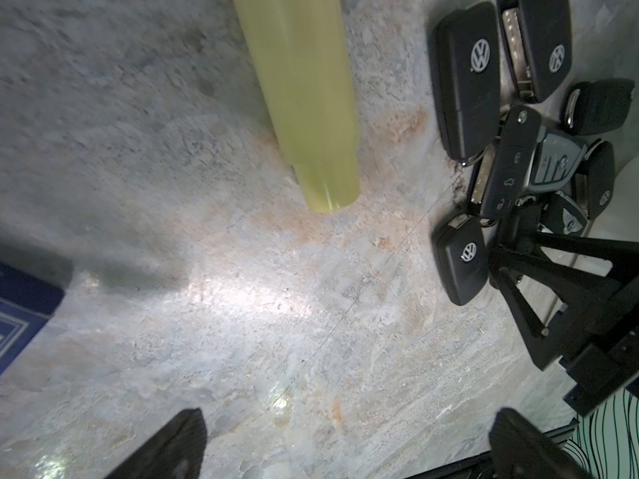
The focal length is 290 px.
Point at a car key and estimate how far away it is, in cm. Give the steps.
Position in the image: (599, 100)
Edges: (596, 81), (600, 133)
Size in pixels = √((600 - 596)² + (133 - 81)²) = 52 px
Real size ≈ 3.4 cm
Depth = focal length · real size / size in pixels = 290 · 3.4 / 52 = 19.0 cm
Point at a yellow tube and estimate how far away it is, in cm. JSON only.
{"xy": [290, 20], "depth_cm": 8.3}
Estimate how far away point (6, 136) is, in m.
0.085
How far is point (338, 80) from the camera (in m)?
0.097
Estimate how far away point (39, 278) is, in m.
0.100
